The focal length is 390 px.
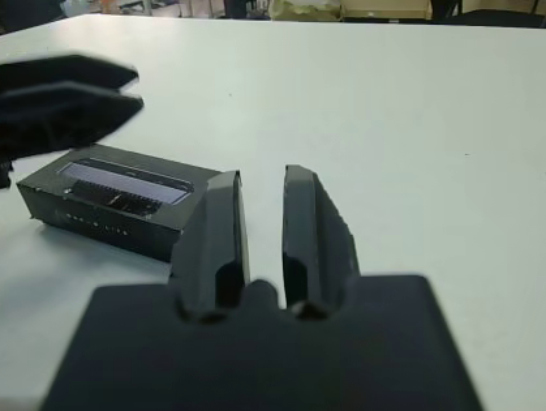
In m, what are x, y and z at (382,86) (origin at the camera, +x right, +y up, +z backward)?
(0.118, 0.128, -0.413)

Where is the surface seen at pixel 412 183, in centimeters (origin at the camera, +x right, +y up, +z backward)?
(9.3, 1.5, -25.9)

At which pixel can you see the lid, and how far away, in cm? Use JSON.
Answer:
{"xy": [125, 182], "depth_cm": 23.2}

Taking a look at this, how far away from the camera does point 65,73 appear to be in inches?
8.32

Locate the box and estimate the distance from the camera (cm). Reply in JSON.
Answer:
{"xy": [100, 221], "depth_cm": 21.5}

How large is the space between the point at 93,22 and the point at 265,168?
2.539 feet

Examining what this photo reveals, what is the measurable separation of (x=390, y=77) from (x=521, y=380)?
356 millimetres

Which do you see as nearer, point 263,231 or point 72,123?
point 72,123

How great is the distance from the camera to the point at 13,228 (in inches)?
9.42

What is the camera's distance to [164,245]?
20.2 centimetres

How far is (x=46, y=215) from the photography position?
23.3 cm

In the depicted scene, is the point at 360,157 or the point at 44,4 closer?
the point at 360,157

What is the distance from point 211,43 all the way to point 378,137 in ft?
1.32

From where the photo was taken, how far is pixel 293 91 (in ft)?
1.35

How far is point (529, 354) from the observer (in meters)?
0.16

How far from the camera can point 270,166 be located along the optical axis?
11.33 inches

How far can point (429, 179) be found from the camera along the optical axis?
0.862 feet

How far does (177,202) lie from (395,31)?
545mm

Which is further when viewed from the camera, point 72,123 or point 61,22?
point 61,22
